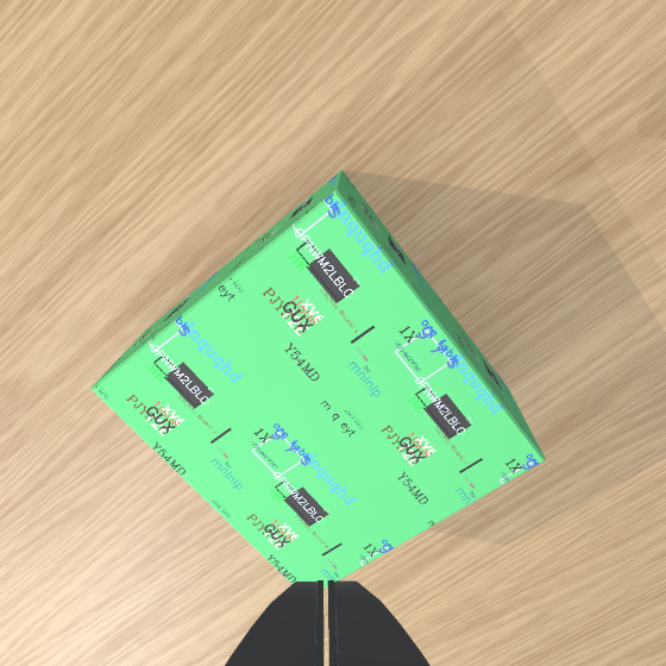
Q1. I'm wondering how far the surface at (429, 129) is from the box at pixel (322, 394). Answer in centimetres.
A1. 9.5

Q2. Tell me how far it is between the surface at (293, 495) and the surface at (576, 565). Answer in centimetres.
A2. 14.7

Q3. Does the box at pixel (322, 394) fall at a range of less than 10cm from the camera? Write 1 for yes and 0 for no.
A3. 0

